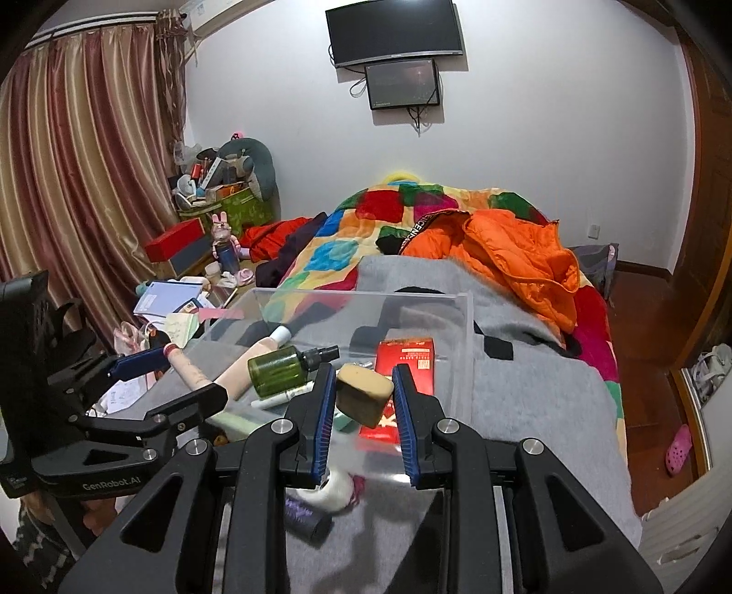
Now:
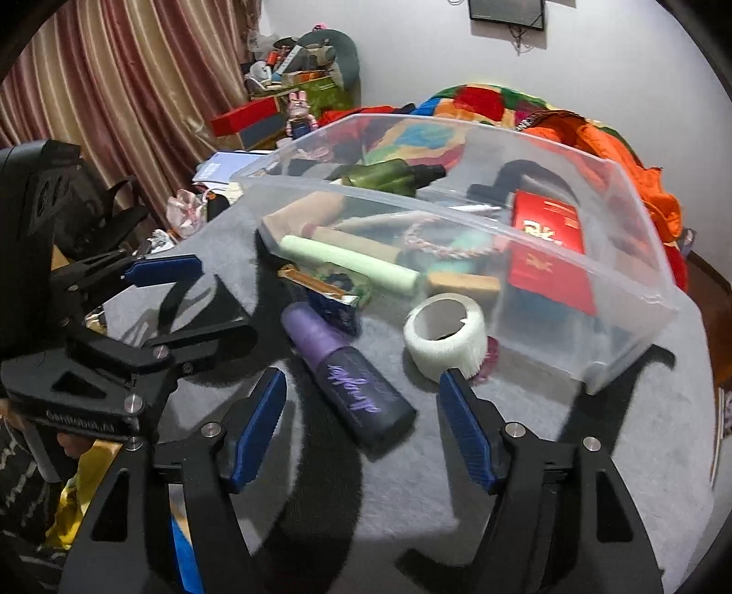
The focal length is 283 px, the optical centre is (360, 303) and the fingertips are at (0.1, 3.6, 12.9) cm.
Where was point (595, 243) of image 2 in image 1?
[454, 367]
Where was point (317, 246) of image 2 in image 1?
[237, 419]
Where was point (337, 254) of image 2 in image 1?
[251, 426]
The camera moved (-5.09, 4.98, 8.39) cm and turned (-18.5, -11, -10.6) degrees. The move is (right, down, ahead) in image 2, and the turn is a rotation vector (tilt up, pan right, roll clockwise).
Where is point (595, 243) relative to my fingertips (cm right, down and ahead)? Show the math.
Same point in image 1: (454, 367)
Lens distortion: too large to triangulate
Depth by eye ≈ 16.2 cm
Right of the camera ≈ 18.7 cm
Down from the camera ≈ -4.7 cm
Offset = (right, down, depth) − fingertips = (18.7, -4.7, 16.2) − (0.1, 3.6, 12.9) = (18.6, -8.3, 3.3) cm
Would closing now pinch that exact spot? no
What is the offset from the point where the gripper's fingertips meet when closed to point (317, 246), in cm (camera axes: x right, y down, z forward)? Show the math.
Same point in image 1: (237, 419)
Lens distortion: too large to triangulate
Depth by eye ≈ 17.6 cm
Right of the camera = (x − centre x) × depth ÷ focal length = (317 − 360) × 17.6 ÷ 283 = -2.7 cm
Down from the camera = (y − centre y) × depth ÷ focal length = (246 − 303) × 17.6 ÷ 283 = -3.5 cm
Offset = (right, down, depth) − fingertips = (-2.7, -3.5, 17.6) − (0.1, 3.6, 12.9) = (-2.8, -7.1, 4.7) cm
Would closing now pinch that exact spot? no
